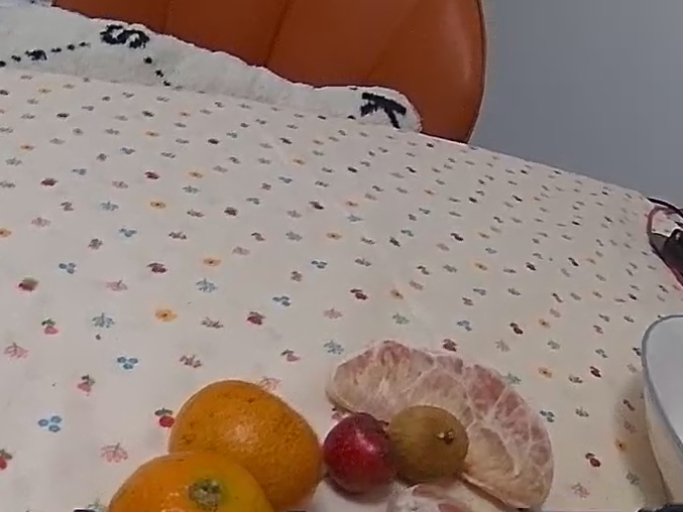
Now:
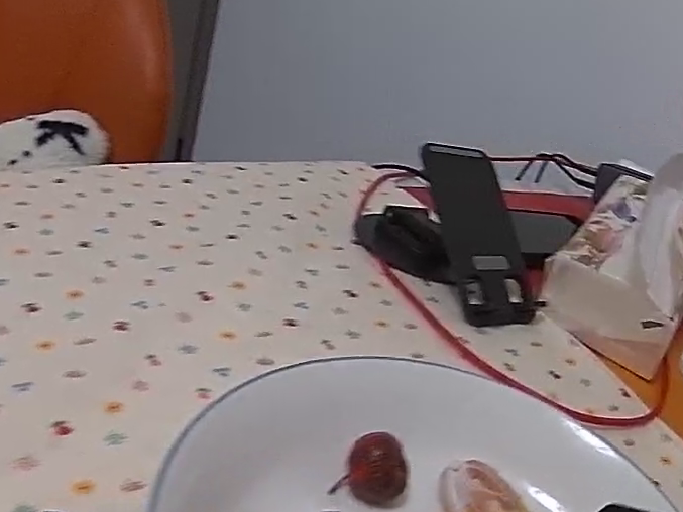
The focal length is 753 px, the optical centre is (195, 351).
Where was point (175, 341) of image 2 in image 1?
[565, 288]
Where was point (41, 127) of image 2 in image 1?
[365, 98]
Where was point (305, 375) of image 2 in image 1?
out of view
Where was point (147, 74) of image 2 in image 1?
[464, 73]
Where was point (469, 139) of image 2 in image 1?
[679, 195]
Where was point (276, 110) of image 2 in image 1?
[495, 133]
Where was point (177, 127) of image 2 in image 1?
hidden
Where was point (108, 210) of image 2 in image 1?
[478, 178]
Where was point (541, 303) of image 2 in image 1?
out of view
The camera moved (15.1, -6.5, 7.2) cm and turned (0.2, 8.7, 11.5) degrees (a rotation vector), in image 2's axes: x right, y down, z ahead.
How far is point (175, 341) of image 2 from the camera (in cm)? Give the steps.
Same point in image 1: (565, 288)
Lens distortion: too large to triangulate
Depth ~ 35.3 cm
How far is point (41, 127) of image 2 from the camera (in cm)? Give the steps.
Same point in image 1: (365, 98)
Lens distortion: too large to triangulate
Depth ~ 66.6 cm
